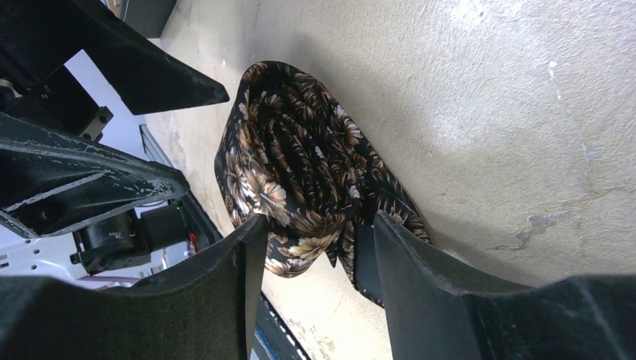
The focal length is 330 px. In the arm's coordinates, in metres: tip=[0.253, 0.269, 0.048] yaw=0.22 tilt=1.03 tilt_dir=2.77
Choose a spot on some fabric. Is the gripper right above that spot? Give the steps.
Fabric: pixel (303, 172)
Spot straight below the gripper: (320, 218)
Error right in the picture ≈ -0.012 m
Error up in the picture ≈ 0.018 m
Picture right, in the arm's axes = (cos(yaw), sin(yaw)) = (cos(0.22), sin(0.22)) = (0.976, 0.218)
Picture up, in the arm's axes = (-sin(yaw), cos(yaw)) = (-0.218, 0.976)
Move = error right × picture right + error up × picture up = -0.012 × (0.976, 0.218) + 0.018 × (-0.218, 0.976) = (-0.016, 0.015) m
New position = tip + move = (0.253, 0.269) + (-0.016, 0.015) = (0.237, 0.284) m
Distance to move = √((-0.016)² + 0.015²) = 0.022 m
Lined up (within 0.02 m)? 0.022 ≥ 0.02, so no
